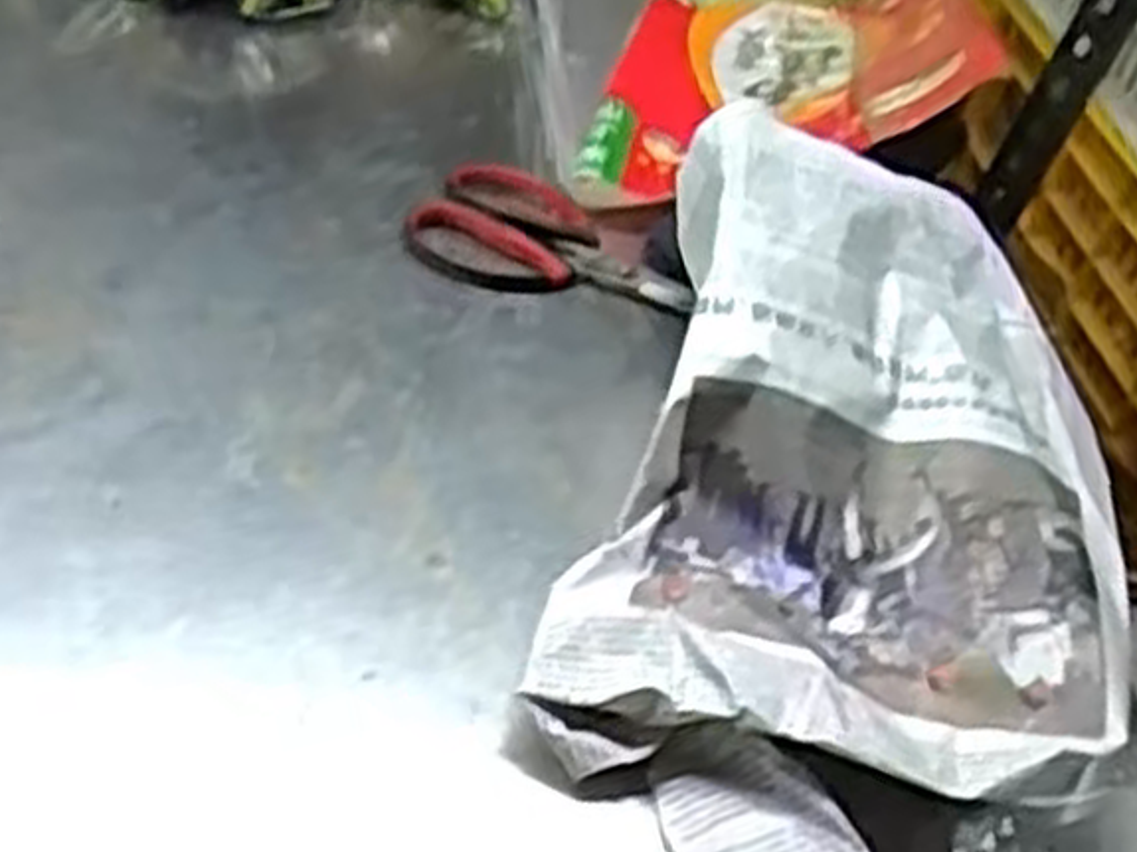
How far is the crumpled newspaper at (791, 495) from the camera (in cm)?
64.2
